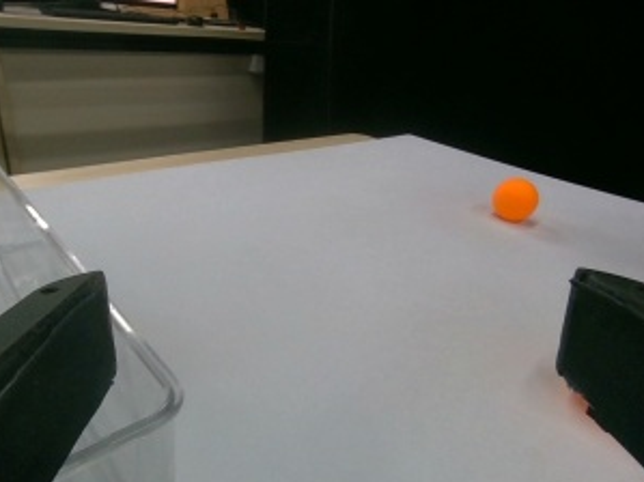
A gripper closing on the orange ball at pixel (515, 199) needs an opening of about 0.040 metres.
